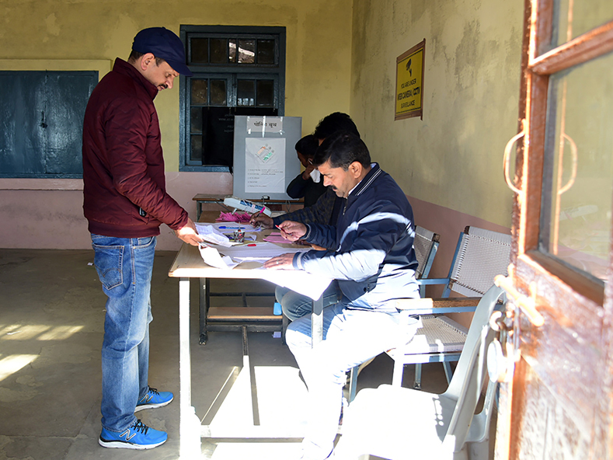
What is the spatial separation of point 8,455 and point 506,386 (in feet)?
6.67

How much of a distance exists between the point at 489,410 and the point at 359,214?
96 centimetres

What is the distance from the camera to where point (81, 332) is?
363cm

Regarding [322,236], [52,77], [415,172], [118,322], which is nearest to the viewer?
[118,322]

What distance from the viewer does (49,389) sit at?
2.76 metres

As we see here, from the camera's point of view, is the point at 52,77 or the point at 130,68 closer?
the point at 130,68

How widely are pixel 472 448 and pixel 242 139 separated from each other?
11.5ft

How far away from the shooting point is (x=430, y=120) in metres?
3.45

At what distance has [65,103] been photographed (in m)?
6.41

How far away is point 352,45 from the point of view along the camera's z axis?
642cm

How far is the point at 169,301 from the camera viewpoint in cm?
444

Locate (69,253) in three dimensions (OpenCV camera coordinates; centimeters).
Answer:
(-288, 29, 644)

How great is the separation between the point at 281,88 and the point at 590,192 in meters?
5.94

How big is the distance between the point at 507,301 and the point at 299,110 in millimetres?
5672

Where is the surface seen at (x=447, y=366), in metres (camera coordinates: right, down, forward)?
(0.70, 0.67, 2.63)

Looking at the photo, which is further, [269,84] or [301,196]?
[269,84]

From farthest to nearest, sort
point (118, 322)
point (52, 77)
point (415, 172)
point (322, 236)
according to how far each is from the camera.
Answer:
1. point (52, 77)
2. point (415, 172)
3. point (322, 236)
4. point (118, 322)

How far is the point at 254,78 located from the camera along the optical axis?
6.51 metres

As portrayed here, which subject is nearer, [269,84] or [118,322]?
[118,322]

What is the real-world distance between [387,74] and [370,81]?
2.36ft

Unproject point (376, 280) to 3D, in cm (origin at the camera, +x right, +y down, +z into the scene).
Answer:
(28, 20, 215)

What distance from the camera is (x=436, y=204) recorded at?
336 cm

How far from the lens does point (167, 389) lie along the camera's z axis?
277 centimetres
